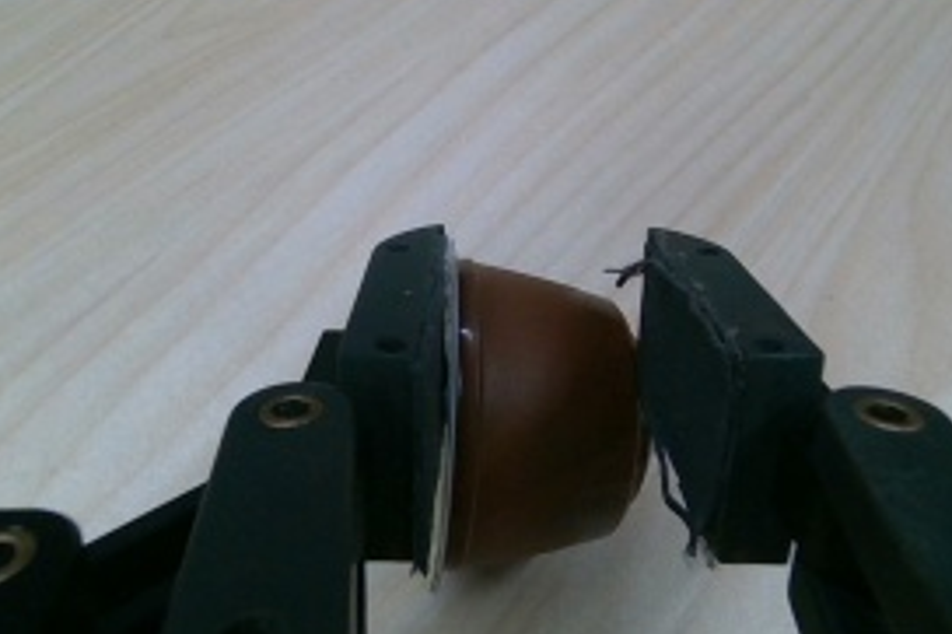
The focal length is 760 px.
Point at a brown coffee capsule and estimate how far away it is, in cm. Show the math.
Location: (551, 439)
Edges: (545, 552), (556, 286)
Size in pixels = √((556 - 545)² + (552 - 286)²) = 266 px
True size ≈ 3.6 cm
Depth = focal length · true size / size in pixels = 760 · 3.6 / 266 = 10.3 cm
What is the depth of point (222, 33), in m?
0.202
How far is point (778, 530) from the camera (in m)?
0.079
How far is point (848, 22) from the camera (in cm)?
20.5
